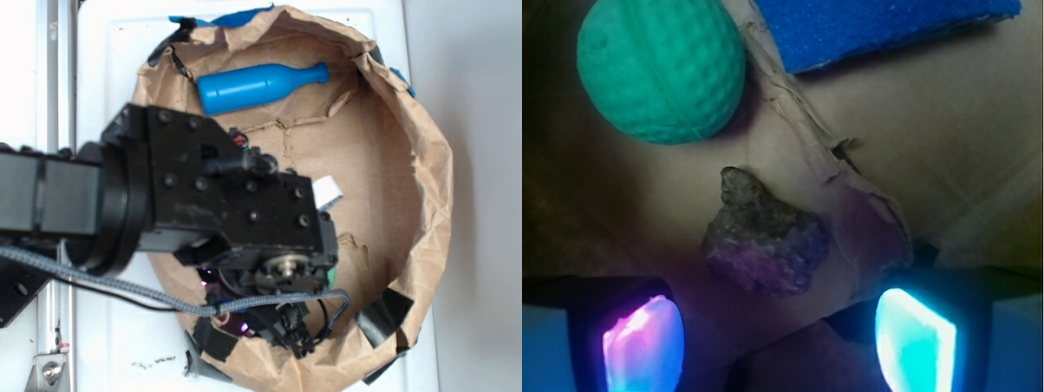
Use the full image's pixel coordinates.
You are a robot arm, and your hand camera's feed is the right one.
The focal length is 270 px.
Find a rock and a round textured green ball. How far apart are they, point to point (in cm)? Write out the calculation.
Rock: at (765, 242), depth ≈ 6.8 cm
Round textured green ball: at (661, 68), depth ≈ 5.2 cm
Difference in the image plane ≈ 4.2 cm
Depth difference = 6.8 − 5.2 = 1.6 cm
Distance = √(difference in the image plane² + depth difference²) = √(4.2² + 1.6²) = 4.5 cm
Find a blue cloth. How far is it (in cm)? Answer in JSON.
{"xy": [881, 25], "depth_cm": 6.2}
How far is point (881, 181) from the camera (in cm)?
9.3
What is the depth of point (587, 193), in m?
0.101
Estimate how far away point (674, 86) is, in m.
0.055
